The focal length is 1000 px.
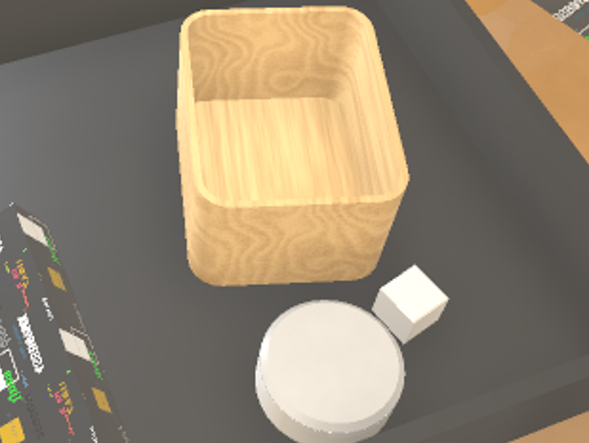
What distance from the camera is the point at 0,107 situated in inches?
27.79

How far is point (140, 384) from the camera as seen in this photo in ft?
1.979

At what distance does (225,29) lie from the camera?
0.671 meters

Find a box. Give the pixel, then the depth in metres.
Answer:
[10,394], 0.525 metres

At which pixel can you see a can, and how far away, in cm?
(328, 375), 58.5 cm

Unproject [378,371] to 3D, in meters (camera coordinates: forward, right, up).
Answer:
(0.591, 0.048, -0.087)

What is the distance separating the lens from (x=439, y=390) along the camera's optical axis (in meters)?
0.629

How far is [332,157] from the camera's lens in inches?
28.13

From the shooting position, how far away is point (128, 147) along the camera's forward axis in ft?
2.298

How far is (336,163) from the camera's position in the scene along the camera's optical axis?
2.337ft

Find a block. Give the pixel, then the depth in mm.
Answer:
(410, 304), 625 mm

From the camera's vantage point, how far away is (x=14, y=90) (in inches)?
28.20
